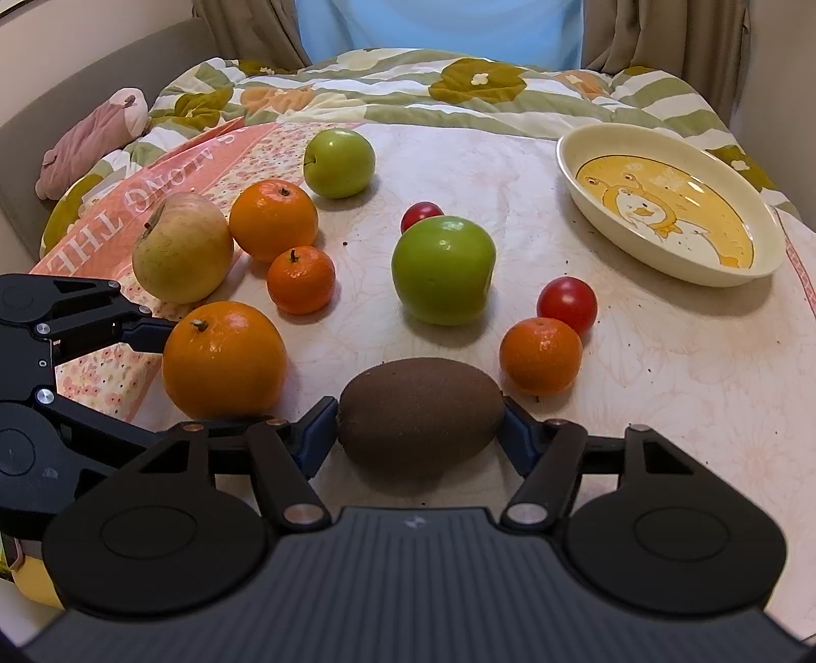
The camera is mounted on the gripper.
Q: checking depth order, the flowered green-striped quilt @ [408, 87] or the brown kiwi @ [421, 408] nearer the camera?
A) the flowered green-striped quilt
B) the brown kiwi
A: B)
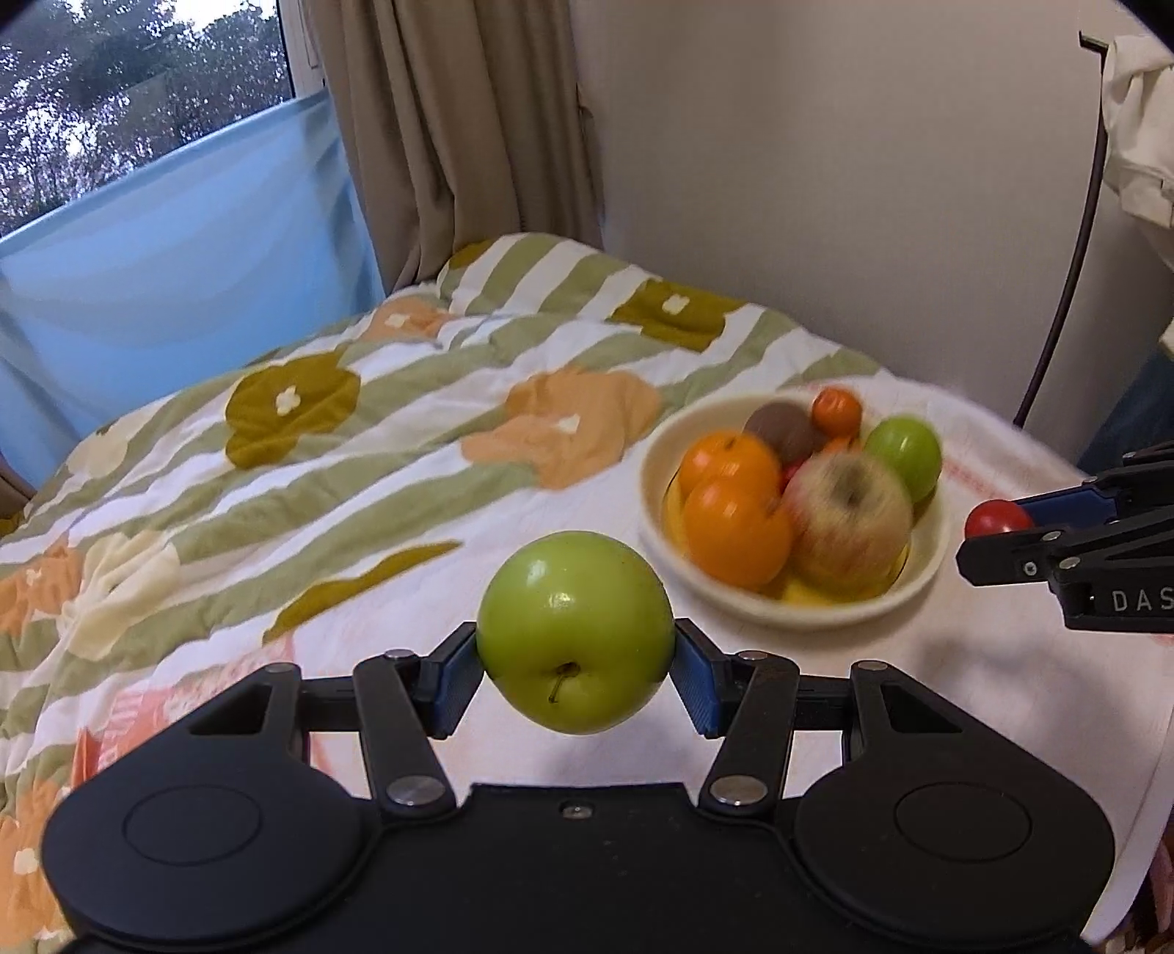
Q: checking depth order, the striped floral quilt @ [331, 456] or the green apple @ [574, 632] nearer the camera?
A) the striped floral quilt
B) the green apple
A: B)
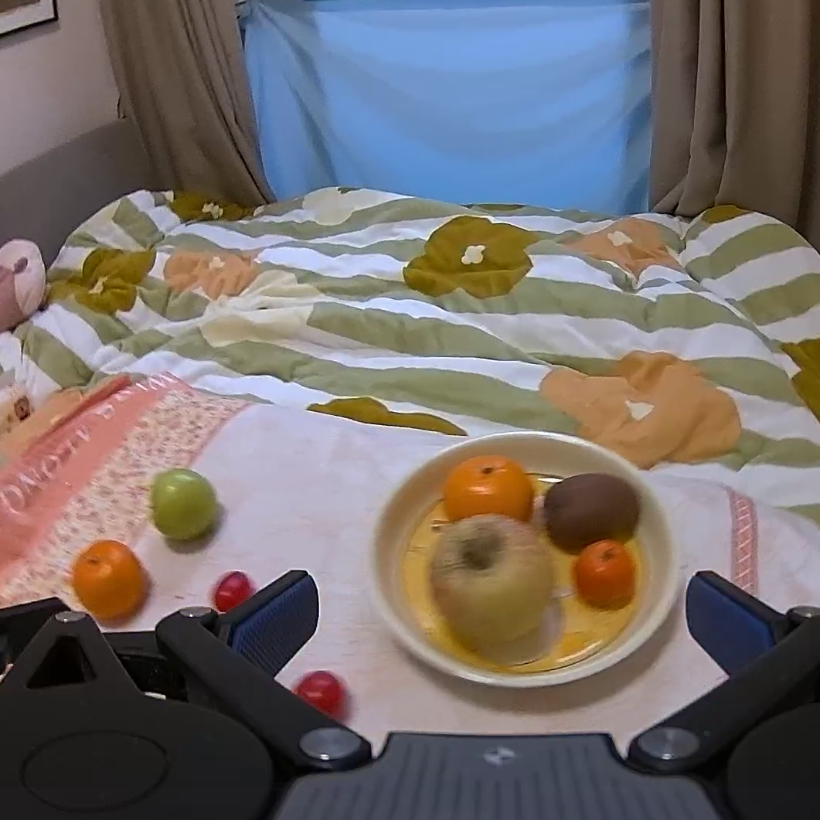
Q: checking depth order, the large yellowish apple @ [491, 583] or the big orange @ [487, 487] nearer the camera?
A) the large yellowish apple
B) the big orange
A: A)
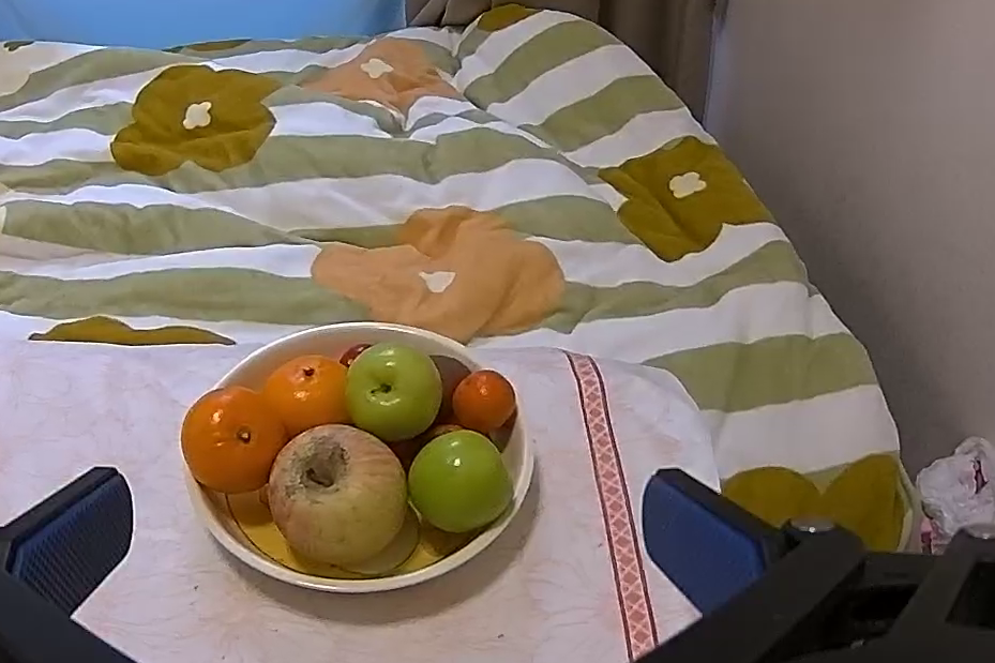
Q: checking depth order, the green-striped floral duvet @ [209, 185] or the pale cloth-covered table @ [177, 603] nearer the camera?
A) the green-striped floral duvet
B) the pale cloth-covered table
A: B)
